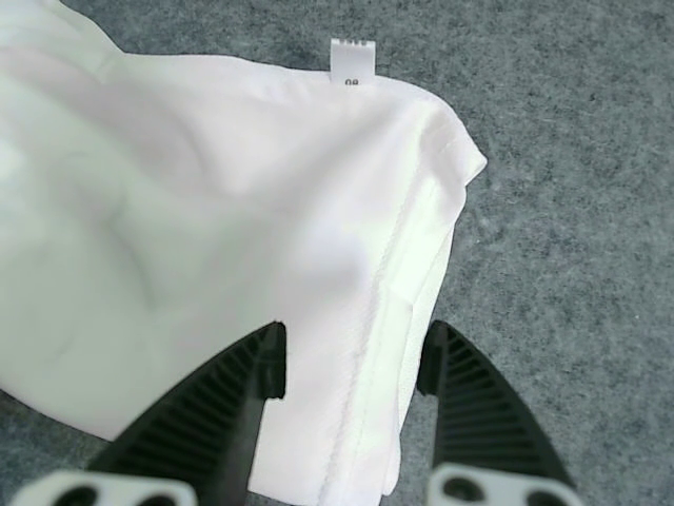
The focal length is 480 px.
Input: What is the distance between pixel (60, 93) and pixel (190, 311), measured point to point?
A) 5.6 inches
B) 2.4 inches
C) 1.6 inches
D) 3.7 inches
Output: D
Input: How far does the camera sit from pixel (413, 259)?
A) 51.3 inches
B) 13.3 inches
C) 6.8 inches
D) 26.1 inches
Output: C
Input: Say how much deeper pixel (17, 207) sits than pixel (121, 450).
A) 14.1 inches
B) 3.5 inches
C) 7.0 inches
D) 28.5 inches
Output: B
